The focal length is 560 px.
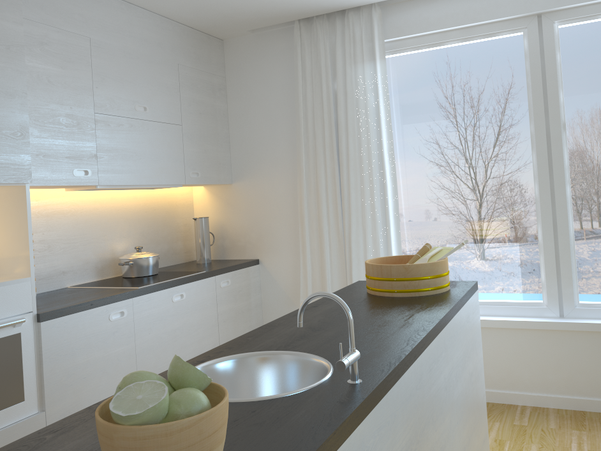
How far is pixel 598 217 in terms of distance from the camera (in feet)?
11.4

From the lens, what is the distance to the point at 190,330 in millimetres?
3629

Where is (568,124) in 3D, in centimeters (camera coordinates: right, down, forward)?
(167, -63, 349)

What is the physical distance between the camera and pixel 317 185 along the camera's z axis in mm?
4078

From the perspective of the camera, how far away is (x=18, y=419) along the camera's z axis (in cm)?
255

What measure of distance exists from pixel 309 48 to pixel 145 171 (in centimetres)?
151

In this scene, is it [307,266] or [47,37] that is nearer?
[47,37]

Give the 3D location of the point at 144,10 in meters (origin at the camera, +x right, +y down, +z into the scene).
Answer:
(-1.02, -1.40, 3.61)

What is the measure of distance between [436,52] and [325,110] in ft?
2.84

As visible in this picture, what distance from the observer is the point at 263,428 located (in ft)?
3.74

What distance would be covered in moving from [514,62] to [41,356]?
10.5ft

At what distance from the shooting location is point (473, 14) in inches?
141

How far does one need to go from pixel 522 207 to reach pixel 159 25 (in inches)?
106

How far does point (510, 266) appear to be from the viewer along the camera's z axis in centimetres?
371

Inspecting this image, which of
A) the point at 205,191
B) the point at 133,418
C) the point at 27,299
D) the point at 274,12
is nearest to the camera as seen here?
the point at 133,418

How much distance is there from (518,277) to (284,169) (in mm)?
1808

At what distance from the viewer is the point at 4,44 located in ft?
8.14

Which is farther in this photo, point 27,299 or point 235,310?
point 235,310

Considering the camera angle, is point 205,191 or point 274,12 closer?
point 274,12

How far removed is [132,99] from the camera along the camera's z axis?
3.49 metres

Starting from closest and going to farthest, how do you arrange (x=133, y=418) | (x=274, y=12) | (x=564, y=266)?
(x=133, y=418), (x=564, y=266), (x=274, y=12)

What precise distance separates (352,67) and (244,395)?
2.80 metres

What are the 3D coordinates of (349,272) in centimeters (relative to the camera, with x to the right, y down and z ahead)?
(35, 33, 397)
